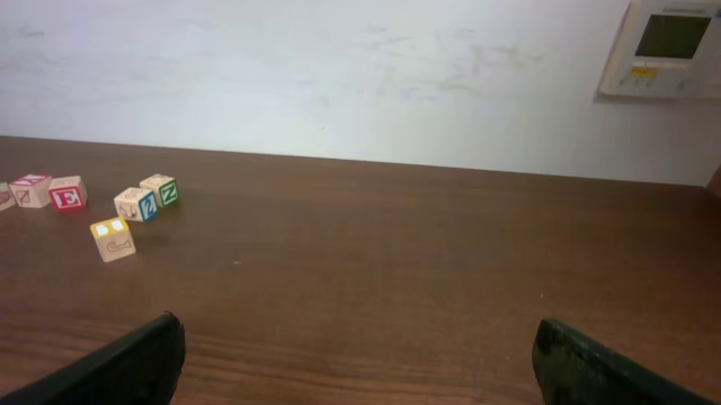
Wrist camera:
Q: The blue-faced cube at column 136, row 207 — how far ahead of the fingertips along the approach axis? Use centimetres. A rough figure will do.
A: 30 cm
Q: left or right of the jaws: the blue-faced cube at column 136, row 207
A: Left
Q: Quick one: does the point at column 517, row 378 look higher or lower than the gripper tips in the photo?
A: Lower
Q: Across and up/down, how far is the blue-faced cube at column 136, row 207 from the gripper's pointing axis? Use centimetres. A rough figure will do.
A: Left: 26 cm, down: 11 cm
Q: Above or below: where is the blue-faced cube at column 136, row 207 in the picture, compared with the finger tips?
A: Above
